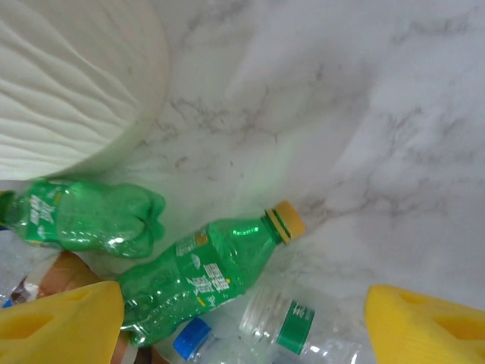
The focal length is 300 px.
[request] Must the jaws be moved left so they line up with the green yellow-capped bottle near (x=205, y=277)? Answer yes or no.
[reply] Yes
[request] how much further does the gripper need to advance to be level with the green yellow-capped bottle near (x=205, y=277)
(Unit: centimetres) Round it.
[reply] 9 centimetres
